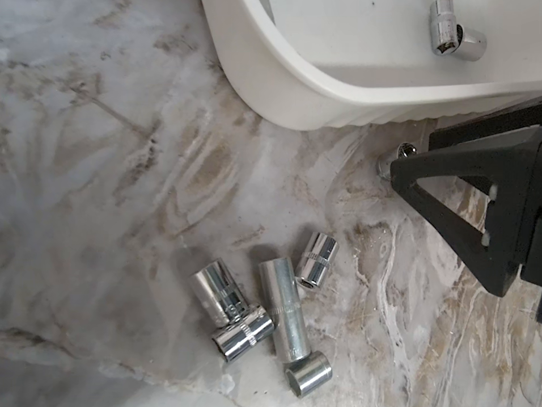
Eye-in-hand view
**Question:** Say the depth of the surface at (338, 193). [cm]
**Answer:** about 21.8 centimeters

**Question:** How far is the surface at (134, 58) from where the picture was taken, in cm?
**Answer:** about 19.3 centimeters

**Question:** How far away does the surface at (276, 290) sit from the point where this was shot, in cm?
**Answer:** about 17.9 centimeters

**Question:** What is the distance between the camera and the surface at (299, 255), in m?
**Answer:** about 0.203 meters

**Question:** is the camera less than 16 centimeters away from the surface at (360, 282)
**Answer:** no

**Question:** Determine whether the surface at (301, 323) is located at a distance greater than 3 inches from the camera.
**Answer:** yes

